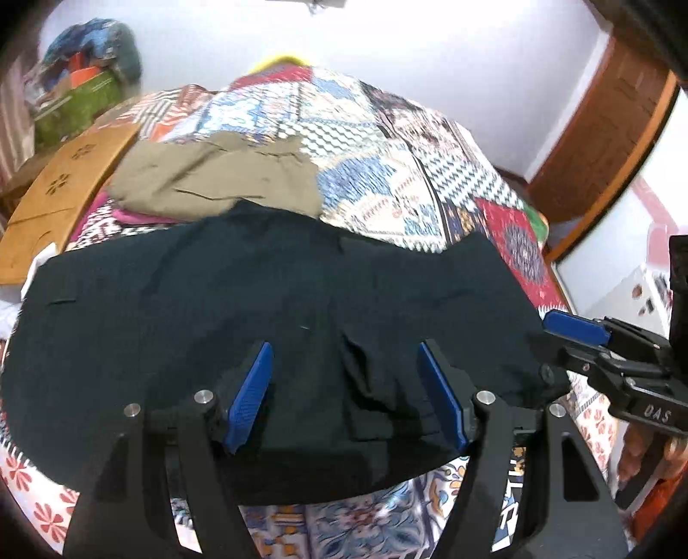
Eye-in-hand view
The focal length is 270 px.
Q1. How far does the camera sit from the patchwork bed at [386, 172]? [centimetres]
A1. 34.8 cm.

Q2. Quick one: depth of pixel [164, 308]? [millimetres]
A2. 157 mm.

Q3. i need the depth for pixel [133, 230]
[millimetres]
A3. 250 mm.

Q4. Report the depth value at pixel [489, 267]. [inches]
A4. 9.8 in.

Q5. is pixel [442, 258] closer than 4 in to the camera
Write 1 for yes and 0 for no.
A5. 0

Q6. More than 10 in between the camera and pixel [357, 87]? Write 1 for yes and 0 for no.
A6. 1

